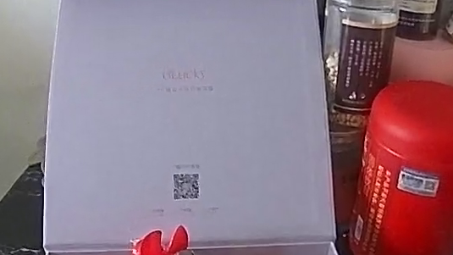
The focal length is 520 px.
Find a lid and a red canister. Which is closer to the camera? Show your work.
Lid: at (186, 86), depth ~ 40.5 cm
Red canister: at (431, 140), depth ~ 35.5 cm
Compare the depths: 35.5 < 40.5
Closer to the camera: red canister
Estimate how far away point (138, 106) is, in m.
0.398
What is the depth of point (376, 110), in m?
0.389
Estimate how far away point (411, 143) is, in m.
0.360
